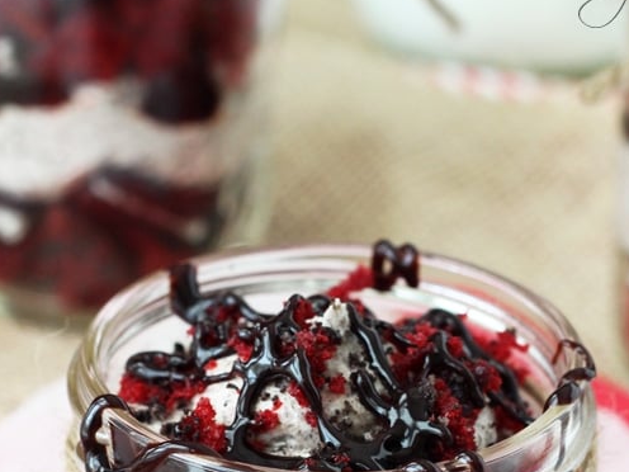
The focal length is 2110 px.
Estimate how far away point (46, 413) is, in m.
0.438
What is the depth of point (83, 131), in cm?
48.3
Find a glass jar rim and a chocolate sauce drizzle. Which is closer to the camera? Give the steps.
Glass jar rim: at (327, 270), depth: about 39.6 cm
Chocolate sauce drizzle: at (294, 366), depth: about 33.9 cm
Comparison: 33.9 < 39.6
Closer to the camera: chocolate sauce drizzle
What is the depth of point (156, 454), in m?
0.328
